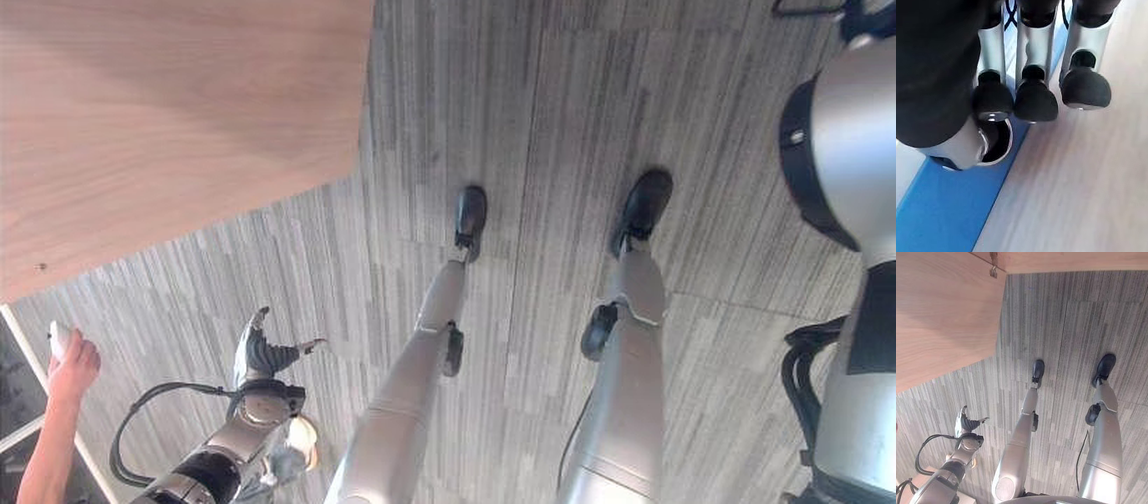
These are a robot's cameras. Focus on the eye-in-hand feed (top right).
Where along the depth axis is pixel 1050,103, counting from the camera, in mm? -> 125
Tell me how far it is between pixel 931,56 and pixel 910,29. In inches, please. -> 0.3
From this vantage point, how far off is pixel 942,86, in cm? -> 7.1
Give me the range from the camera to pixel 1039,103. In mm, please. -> 124
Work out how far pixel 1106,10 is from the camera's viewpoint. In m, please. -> 0.109
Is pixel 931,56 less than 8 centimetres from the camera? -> yes
